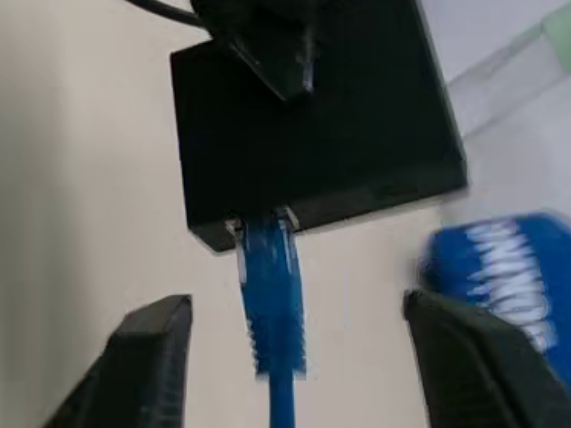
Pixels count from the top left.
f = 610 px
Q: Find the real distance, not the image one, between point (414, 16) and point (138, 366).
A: 12 cm
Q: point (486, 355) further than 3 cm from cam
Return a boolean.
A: True
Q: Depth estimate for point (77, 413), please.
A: 7 cm
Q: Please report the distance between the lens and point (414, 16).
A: 16 cm
